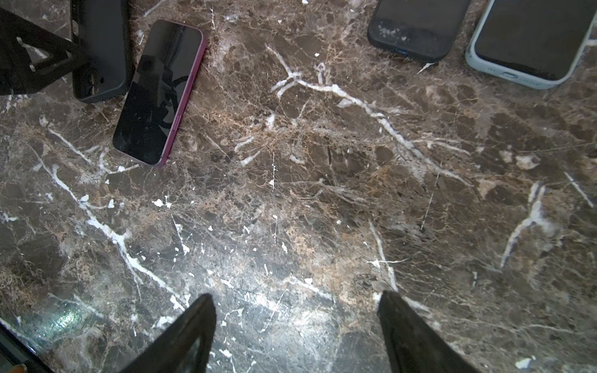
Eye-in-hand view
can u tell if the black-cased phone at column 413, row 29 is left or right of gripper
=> right
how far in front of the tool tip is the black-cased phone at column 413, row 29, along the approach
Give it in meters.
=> 0.160m
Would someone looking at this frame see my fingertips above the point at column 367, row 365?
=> yes
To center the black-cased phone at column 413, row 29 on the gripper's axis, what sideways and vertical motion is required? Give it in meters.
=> right by 0.104m, up by 0.120m
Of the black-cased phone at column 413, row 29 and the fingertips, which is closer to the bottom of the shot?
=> the fingertips
